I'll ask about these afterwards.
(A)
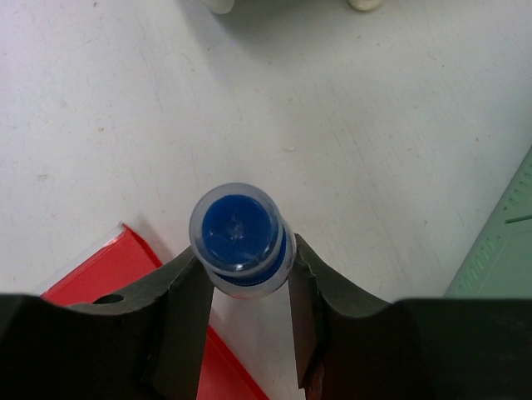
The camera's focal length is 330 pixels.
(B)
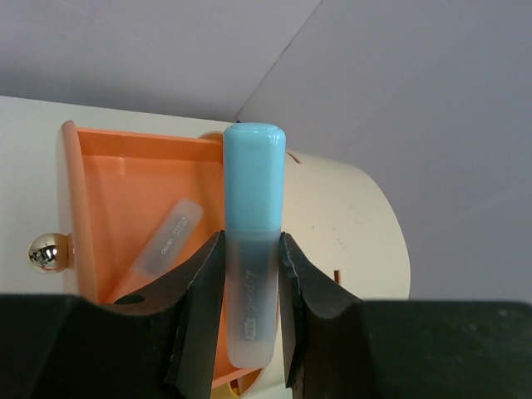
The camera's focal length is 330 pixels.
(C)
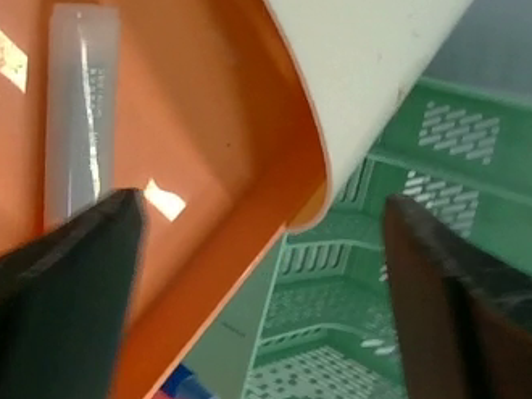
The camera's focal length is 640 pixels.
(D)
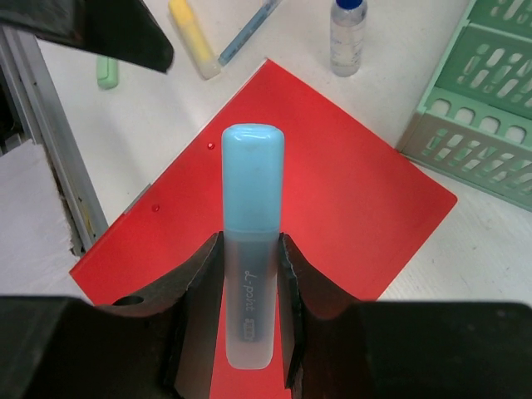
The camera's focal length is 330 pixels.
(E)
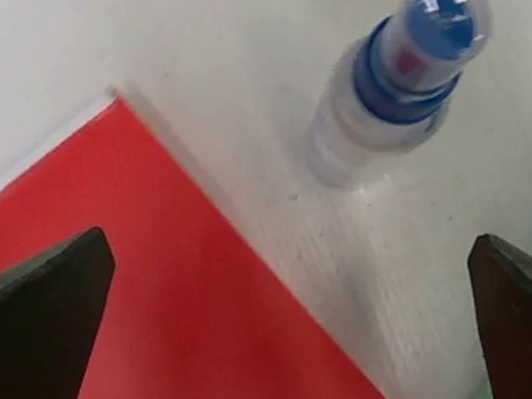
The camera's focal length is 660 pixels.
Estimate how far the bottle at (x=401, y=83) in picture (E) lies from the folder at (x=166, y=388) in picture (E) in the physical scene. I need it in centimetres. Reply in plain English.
distance from the folder at (x=166, y=388) in picture (E) to the bottle at (x=401, y=83) in picture (E) is roughly 13.5 centimeters
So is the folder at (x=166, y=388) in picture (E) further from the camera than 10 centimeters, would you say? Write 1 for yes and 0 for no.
1
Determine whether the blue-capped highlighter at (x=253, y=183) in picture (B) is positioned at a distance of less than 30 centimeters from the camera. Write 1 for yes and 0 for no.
1
